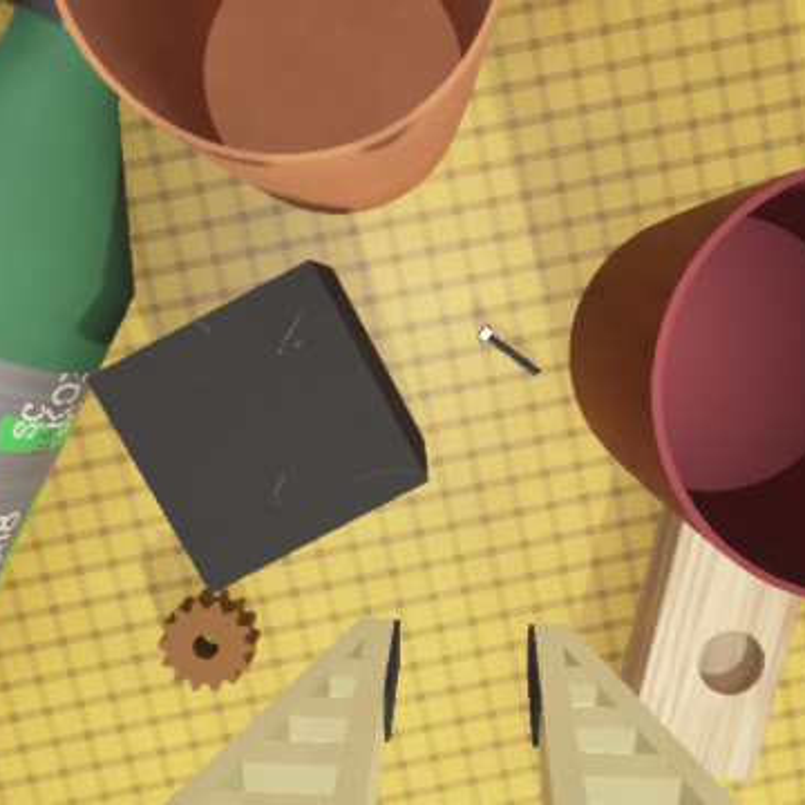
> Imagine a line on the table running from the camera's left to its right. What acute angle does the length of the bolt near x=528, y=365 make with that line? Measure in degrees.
~36 degrees
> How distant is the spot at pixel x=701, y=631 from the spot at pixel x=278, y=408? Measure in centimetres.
~13 cm
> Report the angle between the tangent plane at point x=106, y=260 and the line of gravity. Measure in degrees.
~14 degrees
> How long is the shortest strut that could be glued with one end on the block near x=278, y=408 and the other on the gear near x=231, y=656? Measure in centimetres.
~2 cm
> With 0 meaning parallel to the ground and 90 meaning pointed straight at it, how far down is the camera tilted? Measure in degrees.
~83 degrees
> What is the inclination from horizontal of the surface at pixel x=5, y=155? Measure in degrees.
~33 degrees
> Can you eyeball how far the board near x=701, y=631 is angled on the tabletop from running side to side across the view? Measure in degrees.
~78 degrees
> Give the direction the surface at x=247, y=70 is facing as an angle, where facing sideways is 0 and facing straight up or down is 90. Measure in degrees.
~90 degrees
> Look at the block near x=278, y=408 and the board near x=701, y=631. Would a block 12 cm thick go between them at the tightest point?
no
